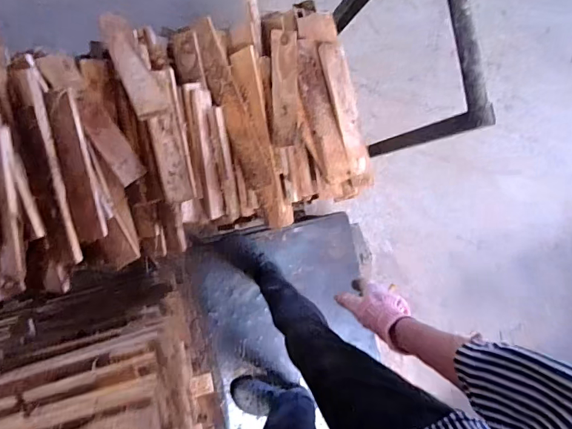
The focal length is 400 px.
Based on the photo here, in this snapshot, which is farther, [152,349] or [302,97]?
[302,97]

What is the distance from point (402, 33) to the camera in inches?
82.94

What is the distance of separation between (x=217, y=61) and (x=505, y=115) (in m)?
2.033

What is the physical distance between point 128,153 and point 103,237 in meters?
0.202

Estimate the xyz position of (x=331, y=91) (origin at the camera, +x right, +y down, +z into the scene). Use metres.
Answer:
(0.116, -0.327, 1.081)

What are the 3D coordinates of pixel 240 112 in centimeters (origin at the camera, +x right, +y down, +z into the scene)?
(-12.5, -27.0, 105.0)

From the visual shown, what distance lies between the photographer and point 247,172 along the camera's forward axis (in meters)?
1.065

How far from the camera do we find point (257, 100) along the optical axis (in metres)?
1.060

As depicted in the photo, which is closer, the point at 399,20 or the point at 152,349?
the point at 152,349

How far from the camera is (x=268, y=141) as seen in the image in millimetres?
1069

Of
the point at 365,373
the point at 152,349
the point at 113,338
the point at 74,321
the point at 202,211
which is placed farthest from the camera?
the point at 74,321

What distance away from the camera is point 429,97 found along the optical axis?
6.882 feet

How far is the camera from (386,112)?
2148mm

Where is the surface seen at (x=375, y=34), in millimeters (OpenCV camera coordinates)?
(456, -940, 2158)

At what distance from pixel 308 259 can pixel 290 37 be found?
61.1 centimetres

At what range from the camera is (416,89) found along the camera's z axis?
6.943 ft

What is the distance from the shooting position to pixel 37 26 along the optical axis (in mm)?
1833

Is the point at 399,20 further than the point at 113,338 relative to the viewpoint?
Yes

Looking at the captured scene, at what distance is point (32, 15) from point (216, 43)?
4.561ft

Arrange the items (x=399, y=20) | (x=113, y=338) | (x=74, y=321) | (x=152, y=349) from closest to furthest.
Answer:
(x=152, y=349) → (x=113, y=338) → (x=74, y=321) → (x=399, y=20)

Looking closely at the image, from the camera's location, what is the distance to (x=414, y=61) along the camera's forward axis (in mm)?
2097

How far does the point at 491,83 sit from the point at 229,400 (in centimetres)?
219.8

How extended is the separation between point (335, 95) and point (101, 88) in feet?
1.941
